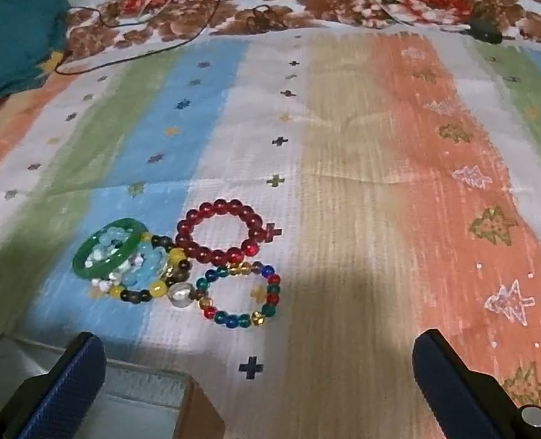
is the point at (218, 417) behind the point at (468, 58) depth-wise
Answer: Nope
Camera distance of the point at (168, 434)?
Answer: 208 millimeters
How much distance separates the camera from the point at (266, 8)?
Answer: 724 millimeters
Is the point at (213, 370) or is the point at (45, 393) the farther one from the camera?
Answer: The point at (213, 370)
how far is the point at (7, 195) from the point at (266, 8) in real life
Answer: 606 millimeters
please estimate depth for the point at (7, 195)
Answer: 413 millimeters
Please give distance of the point at (468, 58) from the point at (45, 393).
Answer: 647 millimeters
Next, the distance between the point at (218, 417) and the point at (213, 370).
Answer: 46 millimeters
